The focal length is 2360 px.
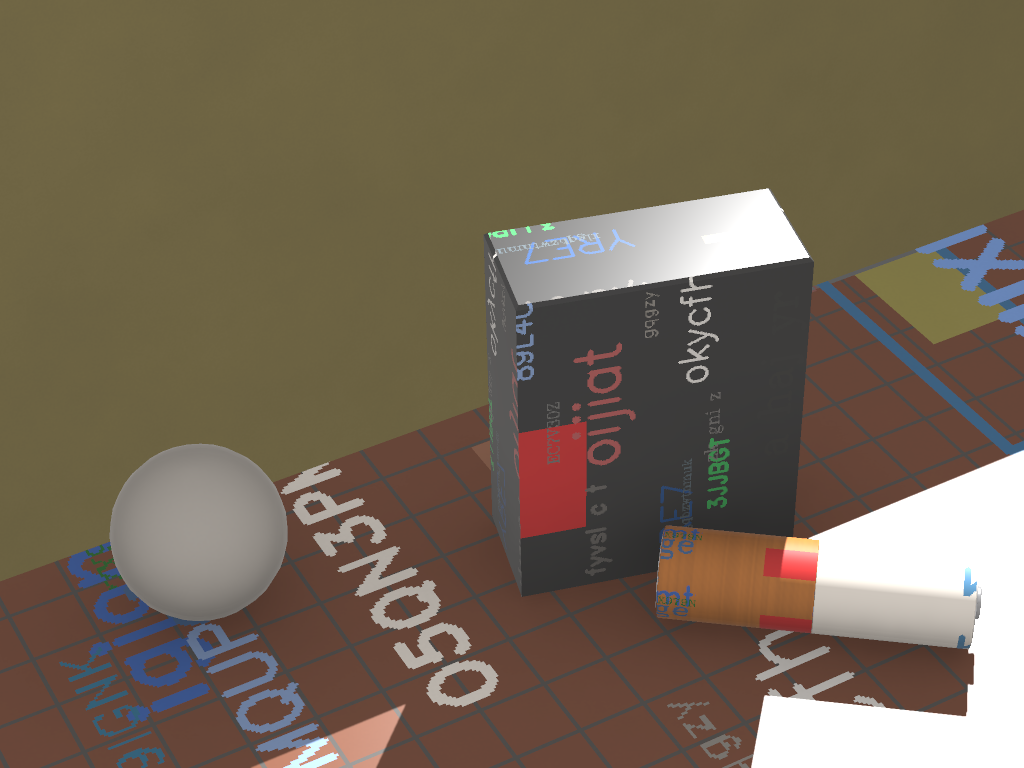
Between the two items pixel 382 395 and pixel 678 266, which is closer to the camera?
pixel 678 266

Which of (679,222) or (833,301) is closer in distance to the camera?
(679,222)

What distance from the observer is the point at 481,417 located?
0.59 metres

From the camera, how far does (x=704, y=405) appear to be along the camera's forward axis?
0.52m

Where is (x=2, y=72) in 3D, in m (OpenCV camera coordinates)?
(-0.146, -0.090, 0.679)

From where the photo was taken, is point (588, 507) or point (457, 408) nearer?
point (588, 507)

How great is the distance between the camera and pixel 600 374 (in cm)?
50.7

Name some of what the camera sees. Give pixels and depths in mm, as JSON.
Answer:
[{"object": "box", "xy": [643, 382], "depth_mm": 511}, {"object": "battery", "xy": [818, 587], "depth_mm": 519}]

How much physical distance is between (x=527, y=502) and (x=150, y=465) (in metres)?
0.08

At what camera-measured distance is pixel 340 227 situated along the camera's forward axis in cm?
77.3

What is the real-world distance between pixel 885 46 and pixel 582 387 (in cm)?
38.4

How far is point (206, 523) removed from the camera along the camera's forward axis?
0.51 metres

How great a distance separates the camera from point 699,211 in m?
0.52

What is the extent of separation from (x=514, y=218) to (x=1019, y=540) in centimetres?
29.5

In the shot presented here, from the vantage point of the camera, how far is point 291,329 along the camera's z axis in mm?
786

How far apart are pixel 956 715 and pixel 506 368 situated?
123mm

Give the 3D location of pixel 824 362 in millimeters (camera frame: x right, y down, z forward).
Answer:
(81, -6, 609)

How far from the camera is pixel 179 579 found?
1.692ft
